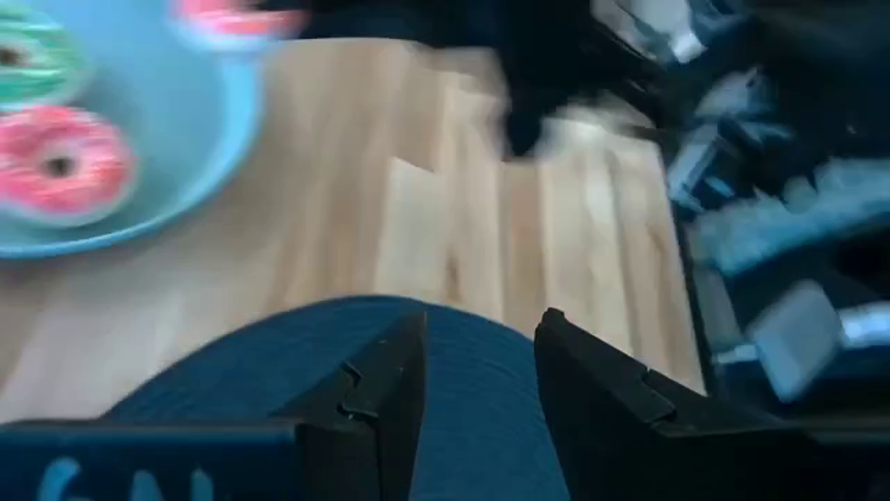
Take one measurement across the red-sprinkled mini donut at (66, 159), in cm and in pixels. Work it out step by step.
Real size: about 4.6 cm
Edges: (68, 107), (68, 226)
Size in pixels = 226 - 107 = 119 px
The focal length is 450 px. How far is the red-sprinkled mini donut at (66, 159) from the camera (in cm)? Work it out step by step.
Depth = focal length * real size / size in pixels = 450 * 4.6 / 119 = 17.4 cm
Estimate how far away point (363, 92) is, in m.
0.28
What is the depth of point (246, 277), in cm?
20.4
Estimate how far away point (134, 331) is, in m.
0.17
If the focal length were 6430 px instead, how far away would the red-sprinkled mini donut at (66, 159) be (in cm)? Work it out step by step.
Depth = focal length * real size / size in pixels = 6430 * 4.6 / 119 = 248.6 cm
